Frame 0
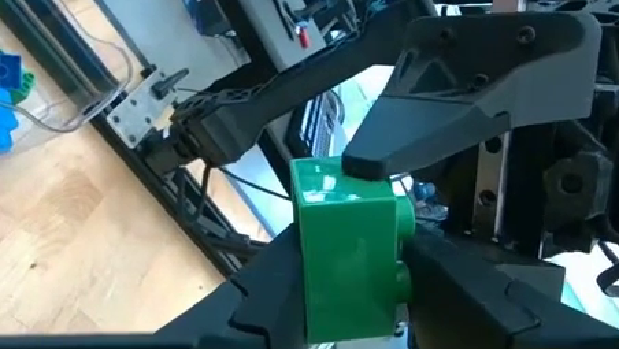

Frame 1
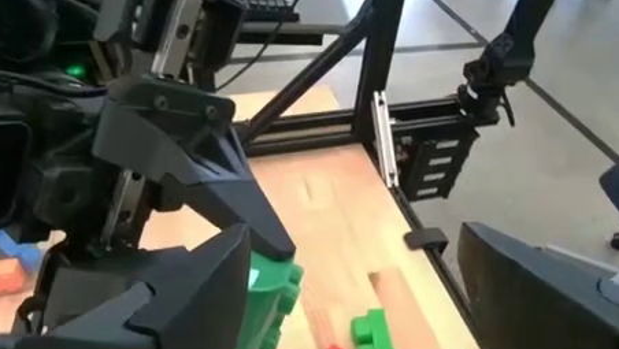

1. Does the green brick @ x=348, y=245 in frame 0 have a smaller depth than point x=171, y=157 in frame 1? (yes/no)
Yes.
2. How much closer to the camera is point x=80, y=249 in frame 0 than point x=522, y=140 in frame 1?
1.741 m.
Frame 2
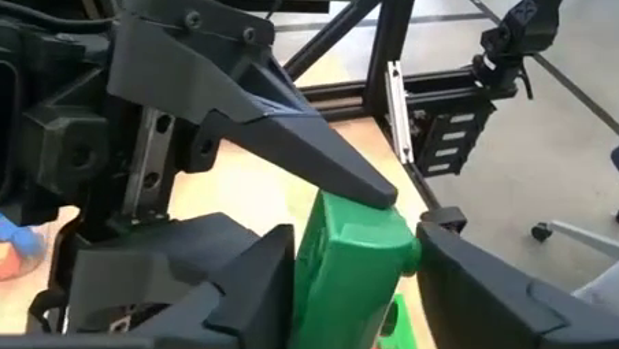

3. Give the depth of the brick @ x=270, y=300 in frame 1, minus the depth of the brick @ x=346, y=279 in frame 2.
0.039 m.
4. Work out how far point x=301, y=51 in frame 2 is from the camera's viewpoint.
0.607 m.
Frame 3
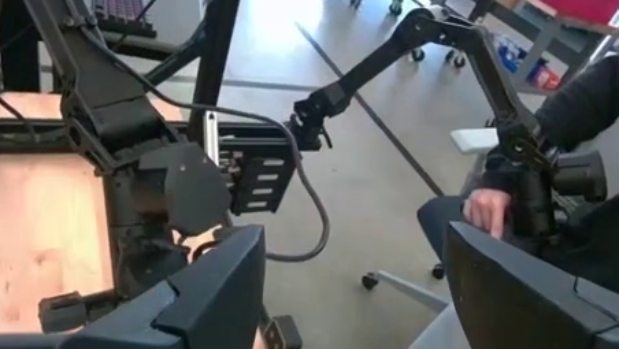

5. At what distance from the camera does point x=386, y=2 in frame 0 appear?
0.464 m.
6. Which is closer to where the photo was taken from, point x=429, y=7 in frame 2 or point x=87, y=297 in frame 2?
Point x=87, y=297 in frame 2.
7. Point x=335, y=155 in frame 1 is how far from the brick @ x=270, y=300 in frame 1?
0.624 m.
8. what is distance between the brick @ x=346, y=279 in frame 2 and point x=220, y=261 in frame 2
0.058 m.
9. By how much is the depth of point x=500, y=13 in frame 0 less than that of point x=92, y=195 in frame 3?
0.552 m.
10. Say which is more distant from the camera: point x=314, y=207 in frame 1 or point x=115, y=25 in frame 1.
Point x=314, y=207 in frame 1.
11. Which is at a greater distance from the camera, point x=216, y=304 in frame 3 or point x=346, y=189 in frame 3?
Point x=346, y=189 in frame 3.
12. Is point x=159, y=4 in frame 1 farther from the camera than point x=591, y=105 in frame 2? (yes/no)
No.
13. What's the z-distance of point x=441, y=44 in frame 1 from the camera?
2.808 m.
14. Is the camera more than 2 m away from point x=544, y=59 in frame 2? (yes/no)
Yes.
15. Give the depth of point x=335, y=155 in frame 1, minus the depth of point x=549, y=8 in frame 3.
-2.118 m.
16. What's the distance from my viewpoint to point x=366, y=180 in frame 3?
2.461 m.
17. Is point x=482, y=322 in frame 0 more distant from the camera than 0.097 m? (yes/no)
No.
